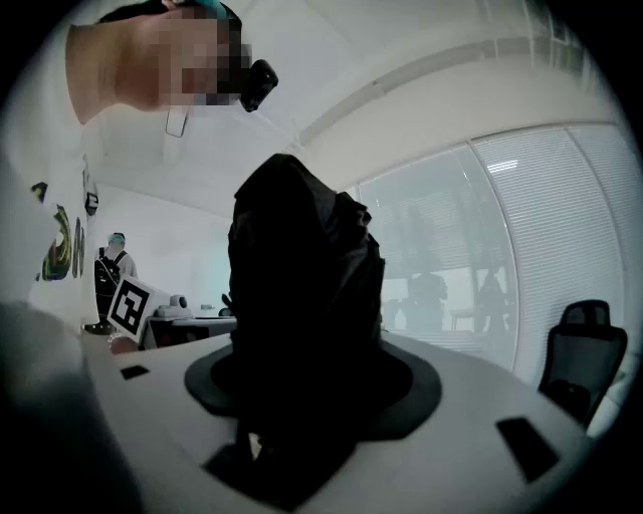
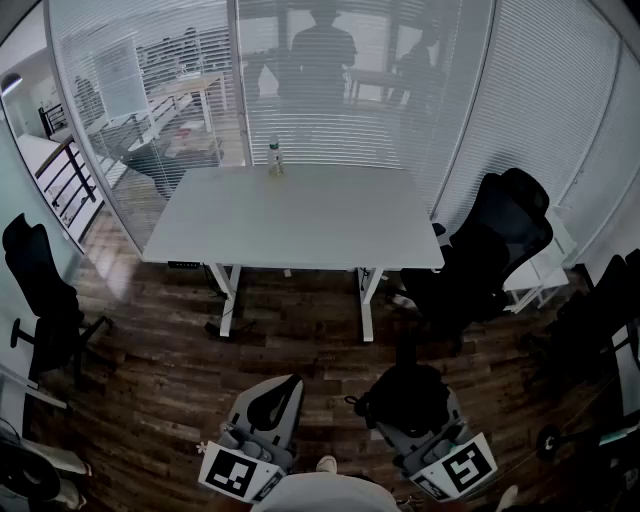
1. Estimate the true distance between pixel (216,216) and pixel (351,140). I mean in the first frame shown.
about 2.41 metres
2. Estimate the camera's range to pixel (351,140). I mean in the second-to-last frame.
about 1.60 metres
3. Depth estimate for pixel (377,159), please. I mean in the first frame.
about 1.35 metres
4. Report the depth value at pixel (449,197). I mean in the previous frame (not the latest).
about 0.90 metres
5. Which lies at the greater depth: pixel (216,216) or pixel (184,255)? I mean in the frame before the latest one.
pixel (216,216)
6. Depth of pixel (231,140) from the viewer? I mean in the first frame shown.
about 1.65 metres
